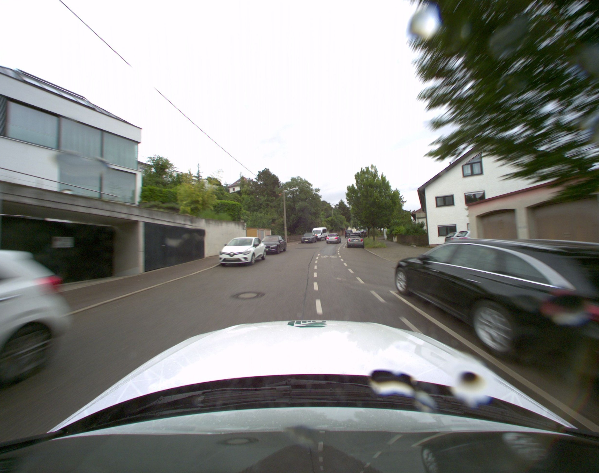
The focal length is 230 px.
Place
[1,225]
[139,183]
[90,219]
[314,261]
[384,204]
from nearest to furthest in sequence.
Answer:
[1,225]
[90,219]
[314,261]
[139,183]
[384,204]

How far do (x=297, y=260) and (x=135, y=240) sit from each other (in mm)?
8137

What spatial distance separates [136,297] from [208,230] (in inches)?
416

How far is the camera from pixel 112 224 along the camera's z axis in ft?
34.9

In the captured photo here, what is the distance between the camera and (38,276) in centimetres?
290

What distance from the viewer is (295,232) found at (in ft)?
160

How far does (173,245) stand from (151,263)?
173 centimetres

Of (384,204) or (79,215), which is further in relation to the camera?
(384,204)

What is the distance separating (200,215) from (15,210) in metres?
12.1

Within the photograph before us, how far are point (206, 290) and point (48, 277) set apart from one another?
160 inches

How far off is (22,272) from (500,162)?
25.9 ft

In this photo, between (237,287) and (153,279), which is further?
(153,279)

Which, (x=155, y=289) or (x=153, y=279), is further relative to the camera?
(x=153, y=279)

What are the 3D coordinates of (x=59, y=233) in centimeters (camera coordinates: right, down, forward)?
(-906, -11, 905)

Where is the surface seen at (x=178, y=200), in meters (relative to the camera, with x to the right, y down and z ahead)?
(-9.63, -2.82, 18.78)

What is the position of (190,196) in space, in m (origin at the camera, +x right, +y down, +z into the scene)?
(-8.72, -3.12, 18.79)

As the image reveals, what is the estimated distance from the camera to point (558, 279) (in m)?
2.40

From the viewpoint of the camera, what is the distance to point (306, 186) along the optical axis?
48119 millimetres

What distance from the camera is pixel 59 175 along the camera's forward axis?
54.1 feet

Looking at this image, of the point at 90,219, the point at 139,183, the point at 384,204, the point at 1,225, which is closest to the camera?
the point at 1,225

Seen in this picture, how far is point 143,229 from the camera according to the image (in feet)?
34.7

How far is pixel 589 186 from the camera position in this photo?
4.05 meters

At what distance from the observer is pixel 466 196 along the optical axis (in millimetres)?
22503
